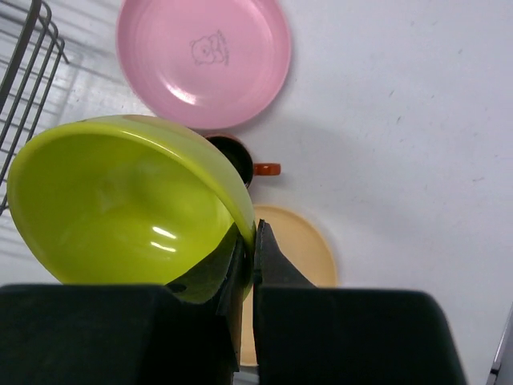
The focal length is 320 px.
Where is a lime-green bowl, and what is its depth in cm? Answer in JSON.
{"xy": [122, 200], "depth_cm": 17.6}
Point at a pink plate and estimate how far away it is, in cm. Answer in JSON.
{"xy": [205, 62], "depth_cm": 38.5}
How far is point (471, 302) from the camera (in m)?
0.462
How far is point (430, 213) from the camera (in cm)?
44.5
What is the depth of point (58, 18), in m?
0.362
